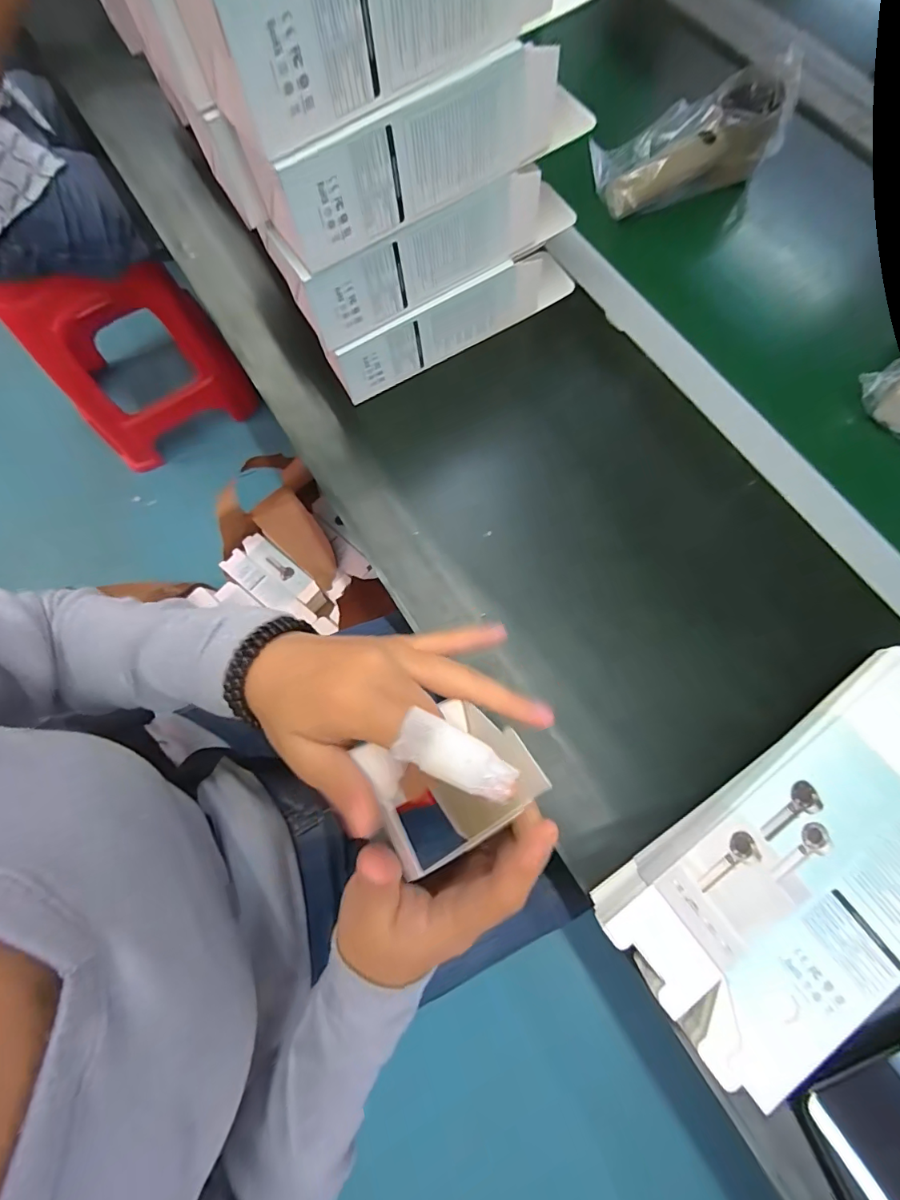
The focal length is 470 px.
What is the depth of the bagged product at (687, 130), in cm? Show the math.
Edges: (596, 192), (798, 95)
Real size ~ 21.8 cm
Apparent size = sqrt((798 - 596)**2 + (192 - 95)**2) = 224 px
Distance = focal length * real size / apparent size = 470 * 21.8 / 224 = 45.7 cm
